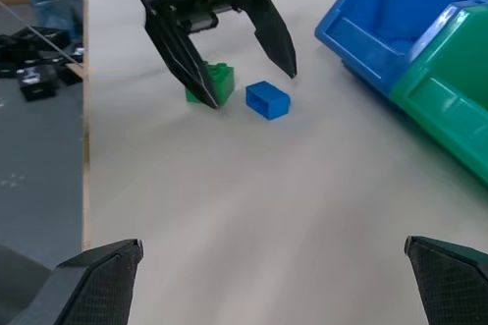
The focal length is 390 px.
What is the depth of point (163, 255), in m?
0.19
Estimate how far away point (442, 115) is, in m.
0.23
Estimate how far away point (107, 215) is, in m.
0.21
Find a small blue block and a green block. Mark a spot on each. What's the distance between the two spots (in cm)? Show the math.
Small blue block: pixel (270, 101), depth ≈ 27.6 cm
Green block: pixel (222, 74), depth ≈ 29.2 cm
Difference in the image plane ≈ 4.4 cm
Depth difference = 29.2 - 27.6 = 1.6 cm
Distance = √(difference in the image plane² + depth difference²) = √(4.4² + 1.6²) = 4.7 cm
